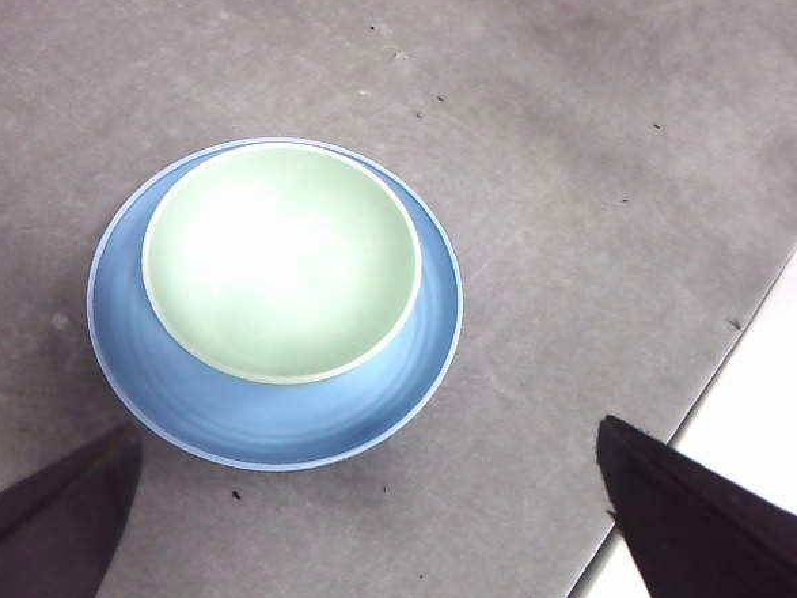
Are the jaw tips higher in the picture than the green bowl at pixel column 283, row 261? No.
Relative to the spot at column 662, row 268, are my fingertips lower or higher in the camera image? Lower.
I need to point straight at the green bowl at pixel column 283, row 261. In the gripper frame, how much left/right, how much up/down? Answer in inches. Left 2.0 in, down 1.4 in.
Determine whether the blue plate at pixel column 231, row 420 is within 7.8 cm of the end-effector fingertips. No.
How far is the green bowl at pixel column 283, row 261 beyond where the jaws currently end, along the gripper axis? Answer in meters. 0.226 m.
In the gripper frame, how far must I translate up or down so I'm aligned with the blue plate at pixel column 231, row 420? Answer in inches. Down 3.6 in.
